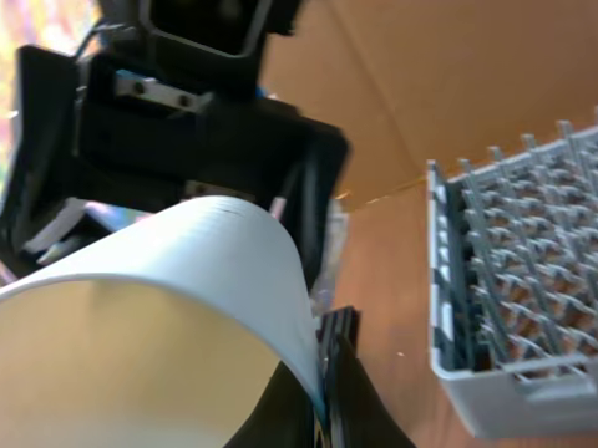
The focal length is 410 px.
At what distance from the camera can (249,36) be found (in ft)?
0.55

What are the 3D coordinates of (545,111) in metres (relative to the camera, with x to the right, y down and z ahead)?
(0.481, -0.220, 0.768)

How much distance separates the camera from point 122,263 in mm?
77

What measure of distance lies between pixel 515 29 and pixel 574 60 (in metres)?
0.12

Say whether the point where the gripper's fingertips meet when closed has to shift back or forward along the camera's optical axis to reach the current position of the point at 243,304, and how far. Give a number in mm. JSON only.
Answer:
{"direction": "back", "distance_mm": 17}

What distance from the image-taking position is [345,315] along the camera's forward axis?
0.69 meters

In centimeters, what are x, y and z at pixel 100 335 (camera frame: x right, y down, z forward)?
(-5.7, 3.2, 11.8)

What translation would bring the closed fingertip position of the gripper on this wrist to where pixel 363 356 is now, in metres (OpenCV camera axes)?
(0.095, 0.166, 0.513)

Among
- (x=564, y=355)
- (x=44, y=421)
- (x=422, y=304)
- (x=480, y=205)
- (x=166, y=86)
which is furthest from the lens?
(x=480, y=205)

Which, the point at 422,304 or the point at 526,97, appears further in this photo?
the point at 526,97

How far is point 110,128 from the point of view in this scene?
7.19 inches

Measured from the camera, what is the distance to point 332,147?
0.625ft

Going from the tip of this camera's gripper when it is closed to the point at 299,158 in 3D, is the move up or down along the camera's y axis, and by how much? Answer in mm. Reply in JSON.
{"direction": "up", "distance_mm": 66}

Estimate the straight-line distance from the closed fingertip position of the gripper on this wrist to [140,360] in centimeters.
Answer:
6.0

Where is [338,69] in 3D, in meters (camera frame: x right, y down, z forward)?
(0.079, -0.310, 0.804)

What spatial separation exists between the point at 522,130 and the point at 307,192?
0.78 meters

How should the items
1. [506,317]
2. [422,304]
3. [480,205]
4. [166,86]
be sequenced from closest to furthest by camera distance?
[166,86], [506,317], [422,304], [480,205]

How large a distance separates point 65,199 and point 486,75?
78.5 cm

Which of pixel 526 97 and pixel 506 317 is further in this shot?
pixel 526 97

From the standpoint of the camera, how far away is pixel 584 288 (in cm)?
47.3

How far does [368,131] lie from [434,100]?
0.485 feet

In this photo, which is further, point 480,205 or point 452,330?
point 480,205

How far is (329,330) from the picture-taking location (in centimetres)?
68.1

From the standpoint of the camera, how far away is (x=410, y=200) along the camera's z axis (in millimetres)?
868

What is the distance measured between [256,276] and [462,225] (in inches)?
25.78

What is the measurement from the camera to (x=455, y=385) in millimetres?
384

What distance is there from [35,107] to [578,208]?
0.65m
